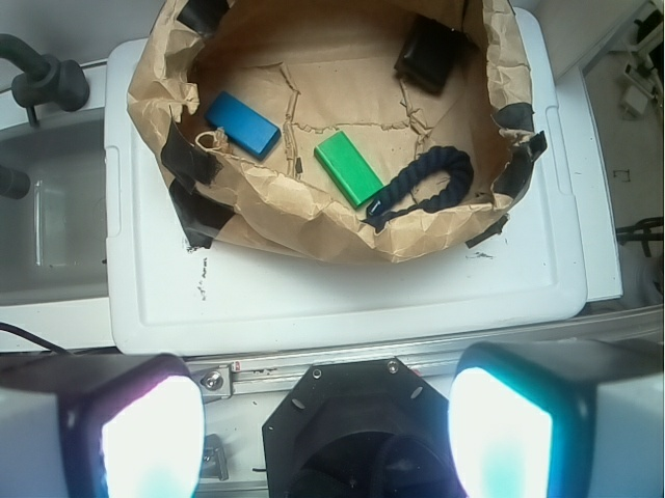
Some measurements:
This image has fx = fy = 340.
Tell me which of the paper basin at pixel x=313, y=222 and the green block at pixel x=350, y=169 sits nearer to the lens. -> For the paper basin at pixel x=313, y=222 versus the green block at pixel x=350, y=169, closer to the camera is the paper basin.
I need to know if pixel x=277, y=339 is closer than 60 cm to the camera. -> Yes
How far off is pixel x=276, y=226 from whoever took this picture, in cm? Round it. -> The distance from the camera to pixel x=276, y=226 is 21 cm.
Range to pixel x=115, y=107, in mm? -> From the viewpoint of this photo, pixel x=115, y=107 is 329 mm away.
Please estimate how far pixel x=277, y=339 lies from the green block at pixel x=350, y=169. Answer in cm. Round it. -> The distance from pixel x=277, y=339 to the green block at pixel x=350, y=169 is 16 cm.
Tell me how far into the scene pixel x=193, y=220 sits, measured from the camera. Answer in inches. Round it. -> The depth of pixel x=193, y=220 is 10 in.
